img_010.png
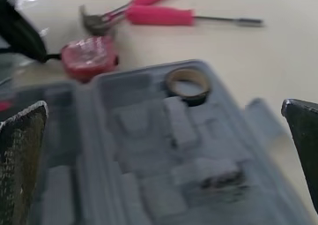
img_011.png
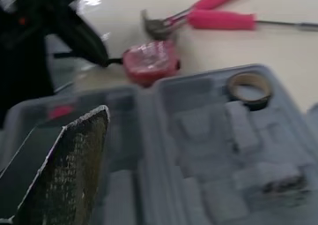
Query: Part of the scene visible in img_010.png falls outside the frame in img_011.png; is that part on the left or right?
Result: Right.
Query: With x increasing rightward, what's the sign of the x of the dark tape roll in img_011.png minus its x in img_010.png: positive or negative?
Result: Positive.
